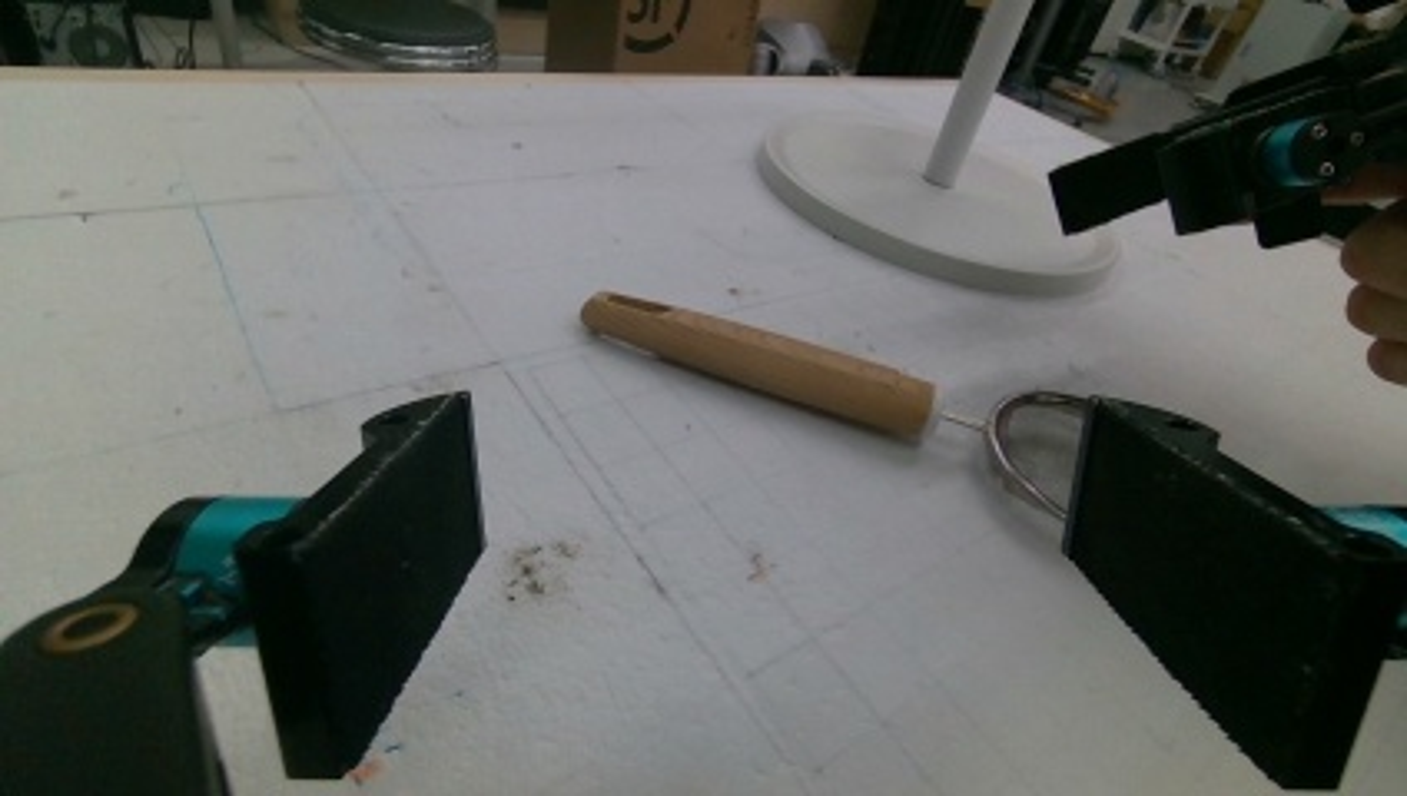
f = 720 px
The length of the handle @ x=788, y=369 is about 122 millimeters.
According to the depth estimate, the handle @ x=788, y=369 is 237 millimeters from the camera.
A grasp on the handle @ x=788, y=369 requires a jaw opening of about 19 millimeters.
